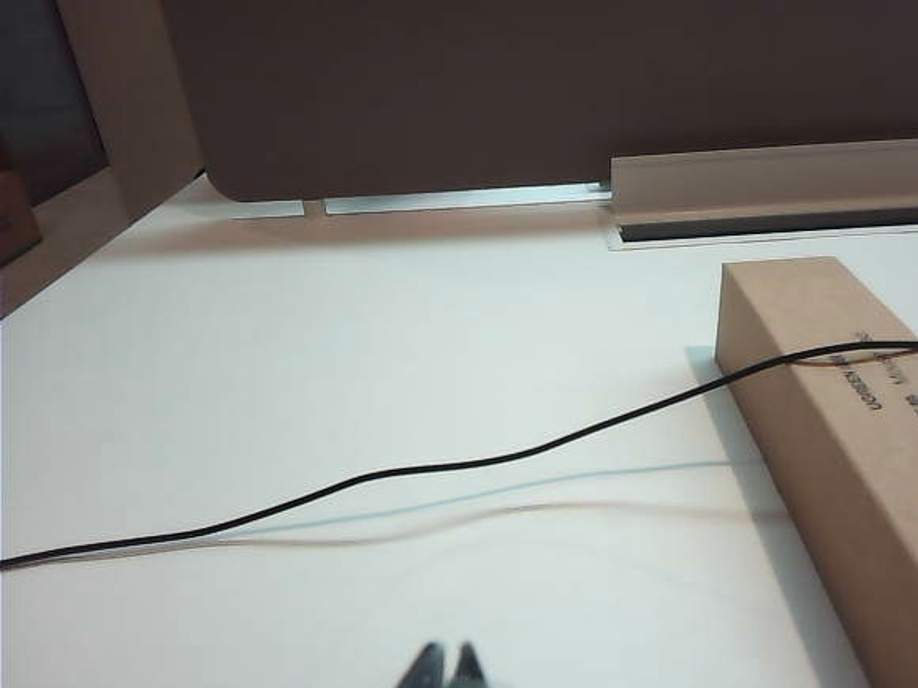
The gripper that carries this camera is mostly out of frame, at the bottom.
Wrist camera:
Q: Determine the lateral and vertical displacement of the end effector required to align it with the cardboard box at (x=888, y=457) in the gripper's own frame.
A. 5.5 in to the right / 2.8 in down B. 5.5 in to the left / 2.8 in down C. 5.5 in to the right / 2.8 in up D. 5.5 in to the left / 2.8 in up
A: A
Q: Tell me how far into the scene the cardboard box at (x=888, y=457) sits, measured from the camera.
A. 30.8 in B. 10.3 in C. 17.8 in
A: B
